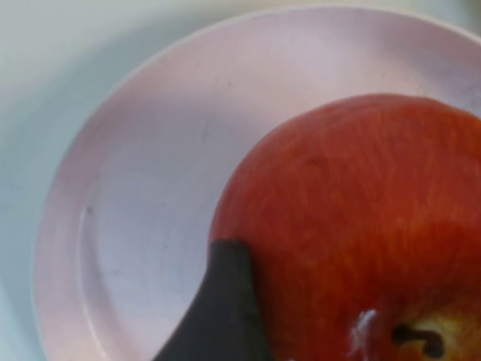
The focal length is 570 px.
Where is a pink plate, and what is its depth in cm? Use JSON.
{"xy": [142, 188], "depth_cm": 20.4}
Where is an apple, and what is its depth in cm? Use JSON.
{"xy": [368, 196], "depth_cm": 9.9}
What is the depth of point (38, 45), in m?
0.196
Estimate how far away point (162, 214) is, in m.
0.206
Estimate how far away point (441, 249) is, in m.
0.095
